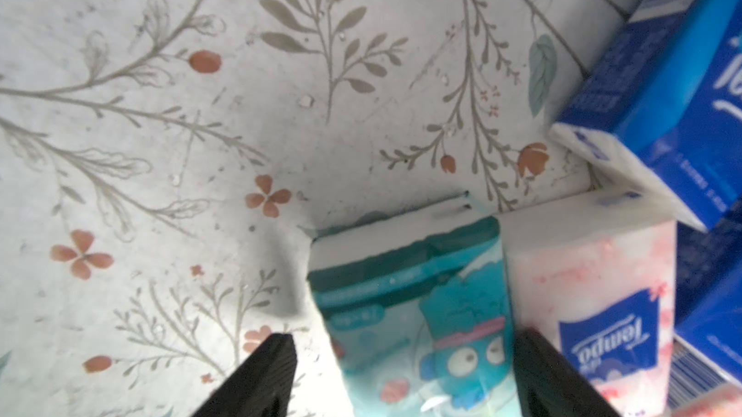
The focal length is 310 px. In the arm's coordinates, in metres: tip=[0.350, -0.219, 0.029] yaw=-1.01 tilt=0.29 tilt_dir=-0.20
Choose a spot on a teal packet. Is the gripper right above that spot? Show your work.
Teal packet: pixel (412, 294)
Going straight down, the gripper lands at: (398, 347)
Gap right in the image ≈ 0.002 m
Gap up in the image ≈ 0.025 m
Image right, in the arm's axes = (cos(yaw), sin(yaw)) = (cos(-1.01), sin(-1.01)) = (0.532, -0.847)
Image up, in the arm's axes = (-sin(yaw), cos(yaw)) = (0.847, 0.532)
Move = gap right × image right + gap up × image up = 0.002 × (0.532, -0.847) + 0.025 × (0.847, 0.532) = (0.022, 0.012) m
Target = tip + move = (0.350, -0.219) + (0.022, 0.012) = (0.372, -0.207) m
Length of the move = √(0.022² + 0.012²) = 0.025 m
Lined up (within 0.02 m)? 0.025 ≥ 0.02, so no
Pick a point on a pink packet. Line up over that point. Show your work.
Pink packet: pixel (588, 279)
Going straight down, the gripper lands at: (398, 347)
Gap right in the image ≈ 0.052 m
Gap up in the image ≈ 0.024 m
Image right, in the arm's axes = (cos(yaw), sin(yaw)) = (cos(-1.01), sin(-1.01)) = (0.532, -0.847)
Image up, in the arm's axes = (-sin(yaw), cos(yaw)) = (0.847, 0.532)
Move = gap right × image right + gap up × image up = 0.052 × (0.532, -0.847) + 0.024 × (0.847, 0.532) = (0.048, -0.031) m
Target = tip + move = (0.350, -0.219) + (0.048, -0.031) = (0.398, -0.250) m
Length of the move = √(0.048² + (-0.031)²) = 0.057 m
Lined up before moving (within 0.02 m)? 0.057 ≥ 0.02, so no
